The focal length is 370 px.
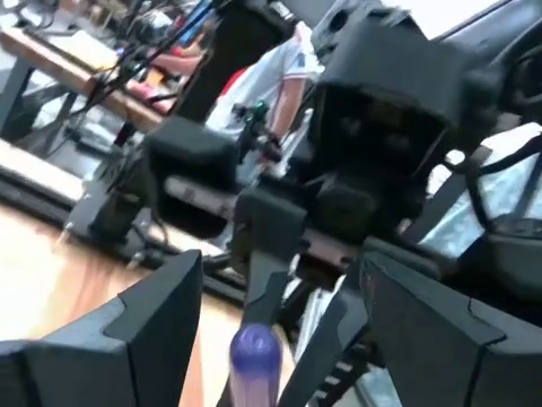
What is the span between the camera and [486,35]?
170 millimetres

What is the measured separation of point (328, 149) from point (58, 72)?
1.524 metres

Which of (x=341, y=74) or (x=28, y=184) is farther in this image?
(x=28, y=184)

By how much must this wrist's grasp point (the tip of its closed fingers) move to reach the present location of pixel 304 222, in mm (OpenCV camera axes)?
(8, -13, 37)

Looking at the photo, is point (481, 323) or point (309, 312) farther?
point (309, 312)

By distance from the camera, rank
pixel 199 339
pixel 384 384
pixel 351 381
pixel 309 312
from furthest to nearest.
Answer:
pixel 384 384 > pixel 351 381 > pixel 309 312 > pixel 199 339

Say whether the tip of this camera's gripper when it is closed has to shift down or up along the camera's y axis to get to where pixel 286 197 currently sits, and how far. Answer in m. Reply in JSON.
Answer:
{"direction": "up", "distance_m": 0.023}

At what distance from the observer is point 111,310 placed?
65 mm

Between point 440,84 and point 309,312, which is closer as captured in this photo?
point 440,84

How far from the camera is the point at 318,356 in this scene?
12.4cm

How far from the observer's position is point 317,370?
12.2cm

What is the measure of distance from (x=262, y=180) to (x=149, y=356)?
104 millimetres

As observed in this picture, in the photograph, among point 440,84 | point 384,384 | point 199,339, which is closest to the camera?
point 440,84

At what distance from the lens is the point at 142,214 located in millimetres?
686

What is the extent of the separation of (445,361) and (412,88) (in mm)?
89

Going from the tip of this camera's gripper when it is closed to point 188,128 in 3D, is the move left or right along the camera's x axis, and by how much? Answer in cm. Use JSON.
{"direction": "left", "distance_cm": 4.4}

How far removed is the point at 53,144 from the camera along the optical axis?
2.120 metres

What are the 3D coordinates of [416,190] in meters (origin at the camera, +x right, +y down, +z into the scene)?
(0.061, -0.005, 0.157)

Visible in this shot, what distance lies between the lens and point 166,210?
7.64 inches

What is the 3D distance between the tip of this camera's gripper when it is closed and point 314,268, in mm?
65

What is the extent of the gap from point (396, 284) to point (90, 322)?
0.065 m

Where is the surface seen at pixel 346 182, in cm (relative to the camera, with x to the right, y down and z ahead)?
(3.1, -0.9, 15.4)

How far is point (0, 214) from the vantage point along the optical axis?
1.606ft

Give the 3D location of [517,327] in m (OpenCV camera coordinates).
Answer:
(0.044, 0.022, 0.067)

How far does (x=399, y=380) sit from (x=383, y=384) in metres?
2.660

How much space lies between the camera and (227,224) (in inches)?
7.65

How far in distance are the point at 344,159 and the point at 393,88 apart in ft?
0.136
